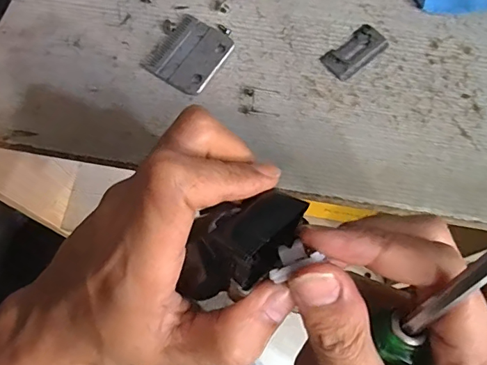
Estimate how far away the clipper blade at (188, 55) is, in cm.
28.7
